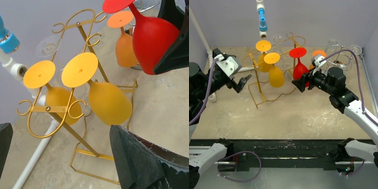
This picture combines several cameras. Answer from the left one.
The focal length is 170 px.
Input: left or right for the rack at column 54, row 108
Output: Pretty sure it's left.
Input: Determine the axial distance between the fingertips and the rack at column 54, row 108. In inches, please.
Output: Looks like 4.1 in.
